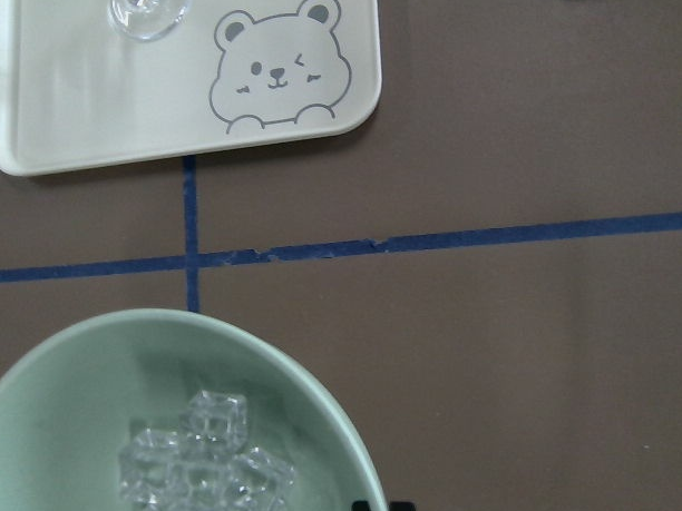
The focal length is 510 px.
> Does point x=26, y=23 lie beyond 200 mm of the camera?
Yes.
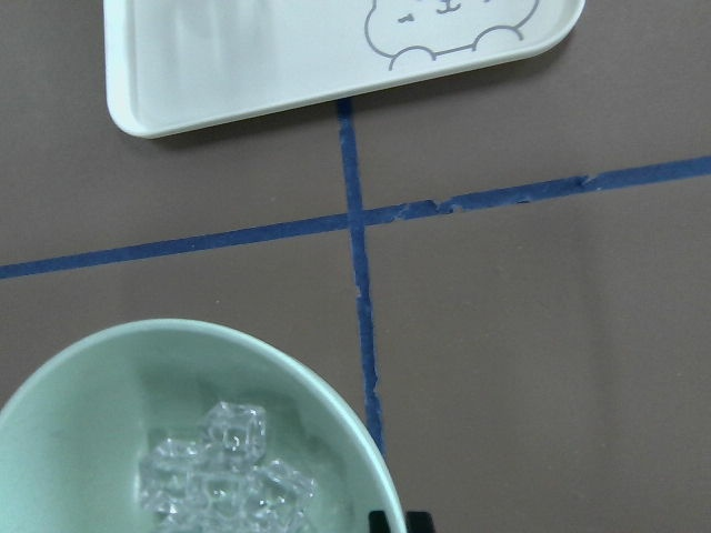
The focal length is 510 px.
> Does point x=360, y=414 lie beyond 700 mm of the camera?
No.
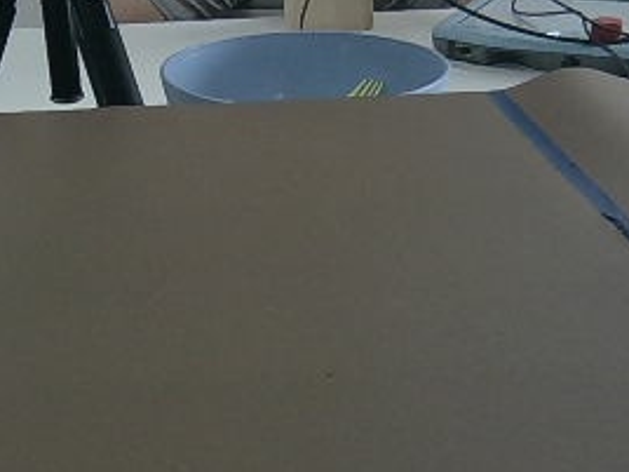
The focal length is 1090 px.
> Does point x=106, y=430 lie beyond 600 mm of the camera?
No.
